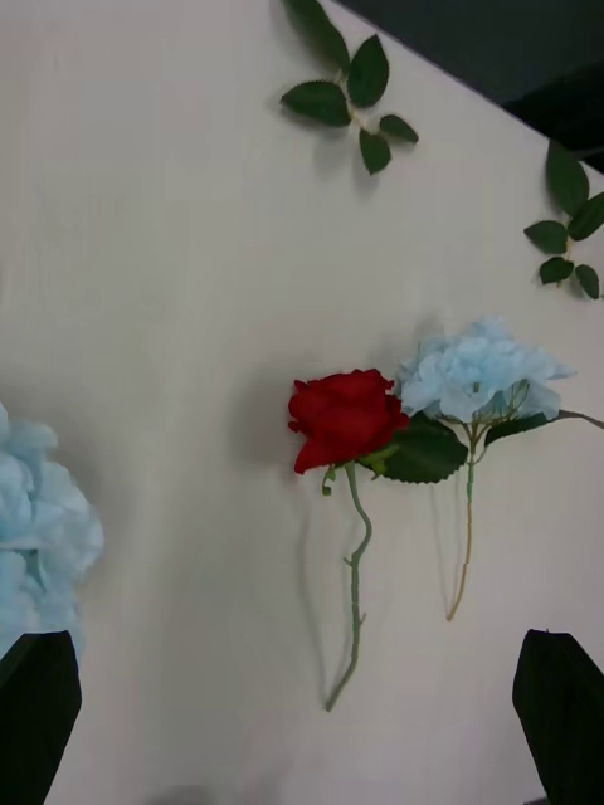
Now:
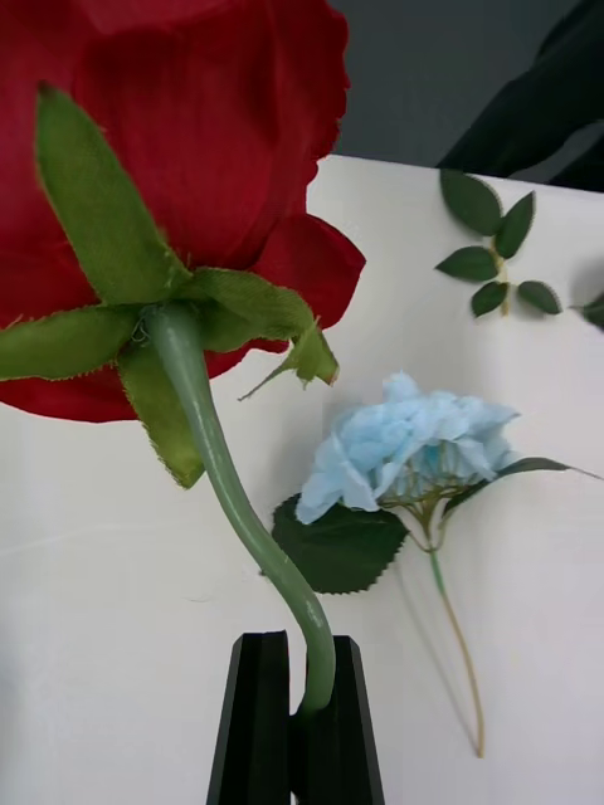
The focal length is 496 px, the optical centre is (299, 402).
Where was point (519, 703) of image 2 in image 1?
[482, 589]
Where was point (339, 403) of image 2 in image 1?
[427, 326]
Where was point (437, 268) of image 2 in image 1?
[525, 231]
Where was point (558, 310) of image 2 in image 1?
[597, 295]
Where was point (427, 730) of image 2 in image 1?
[421, 596]
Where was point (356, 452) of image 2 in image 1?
[455, 372]
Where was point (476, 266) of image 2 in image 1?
[551, 239]
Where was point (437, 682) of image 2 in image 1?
[436, 563]
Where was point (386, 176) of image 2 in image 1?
[511, 133]
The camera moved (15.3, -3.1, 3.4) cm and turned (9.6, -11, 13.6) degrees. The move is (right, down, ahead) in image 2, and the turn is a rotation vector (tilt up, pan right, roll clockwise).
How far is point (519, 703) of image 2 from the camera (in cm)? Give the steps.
Match in image 1: (482, 589)
Lens distortion: small
With the camera's turn undone = (482, 589) rotated by (-9.6, 11, -13.6) degrees = (680, 646)
Shift in x = 680 − 519 = 161 px
Pixels from centre = 680 − 299 = 381 px
Depth = (focal length × move right − pixels from centre × move ahead) / shift = (496 × 15.3 − 381 × 3.4) / 161 = (7588.8 − 1295.4) / 161 = 6293.4 / 161 = 39.1 cm
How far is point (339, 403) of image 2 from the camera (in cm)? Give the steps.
Match in image 1: (427, 326)
Lens distortion: small
With the camera's turn undone = (427, 326) rotated by (-9.6, 11, -13.6) degrees = (518, 366)
Shift in x = 518 − 339 = 179 px
Pixels from centre = 518 − 299 = 219 px
Depth = (focal length × move right − pixels from centre × move ahead) / shift = (496 × 15.3 − 219 × 3.4) / 179 = (7588.8 − 744.6) / 179 = 6844.2 / 179 = 38.2 cm
